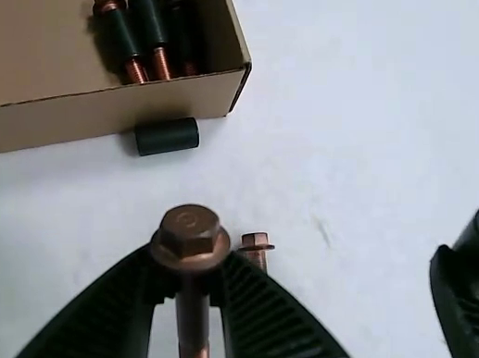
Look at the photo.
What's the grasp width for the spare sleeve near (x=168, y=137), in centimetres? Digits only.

2.2

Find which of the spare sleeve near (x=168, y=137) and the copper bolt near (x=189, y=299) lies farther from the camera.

spare sleeve

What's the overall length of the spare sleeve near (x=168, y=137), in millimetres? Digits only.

44

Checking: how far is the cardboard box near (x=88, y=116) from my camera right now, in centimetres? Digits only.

26.7

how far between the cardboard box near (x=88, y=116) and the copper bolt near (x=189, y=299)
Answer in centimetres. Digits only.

17.9

